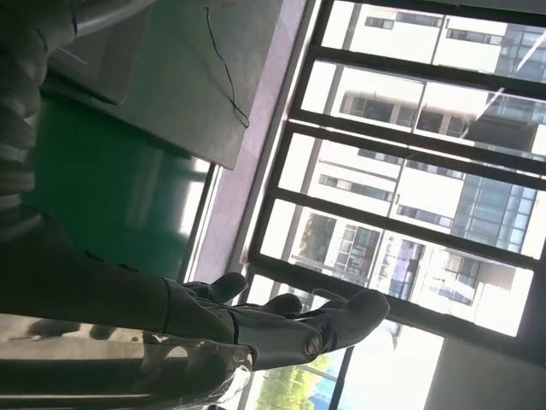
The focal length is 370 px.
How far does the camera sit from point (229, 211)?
7.996 ft

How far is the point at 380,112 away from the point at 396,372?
5.623 feet

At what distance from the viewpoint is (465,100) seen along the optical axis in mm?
2348

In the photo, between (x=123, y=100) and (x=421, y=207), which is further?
(x=421, y=207)

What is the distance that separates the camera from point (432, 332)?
2165 millimetres

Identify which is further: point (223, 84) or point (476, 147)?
point (476, 147)

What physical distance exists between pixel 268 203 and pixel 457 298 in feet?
4.595

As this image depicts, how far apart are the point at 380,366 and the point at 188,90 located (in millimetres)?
2211

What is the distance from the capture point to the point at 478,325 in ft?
6.905

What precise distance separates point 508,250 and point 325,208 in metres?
1.150

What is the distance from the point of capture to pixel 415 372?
85.63 inches

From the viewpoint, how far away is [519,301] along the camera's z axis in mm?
2057

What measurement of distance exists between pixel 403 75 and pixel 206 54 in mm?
2289

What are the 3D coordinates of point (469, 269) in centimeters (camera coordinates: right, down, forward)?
(120.1, 39.3, 218.0)

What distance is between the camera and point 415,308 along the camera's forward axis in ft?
7.357

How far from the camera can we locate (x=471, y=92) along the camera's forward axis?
234.0 cm

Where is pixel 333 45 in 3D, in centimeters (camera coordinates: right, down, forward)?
(45.6, -119.9, 275.8)

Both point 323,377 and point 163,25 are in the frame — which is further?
point 323,377

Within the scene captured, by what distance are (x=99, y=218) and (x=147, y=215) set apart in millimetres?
102

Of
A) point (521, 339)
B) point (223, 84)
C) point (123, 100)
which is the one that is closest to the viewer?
point (123, 100)

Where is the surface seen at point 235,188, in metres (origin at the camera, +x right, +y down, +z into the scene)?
(-0.241, -0.109, 2.439)

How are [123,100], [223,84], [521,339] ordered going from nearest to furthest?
[123,100], [223,84], [521,339]

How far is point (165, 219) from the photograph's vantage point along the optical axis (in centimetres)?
64.9
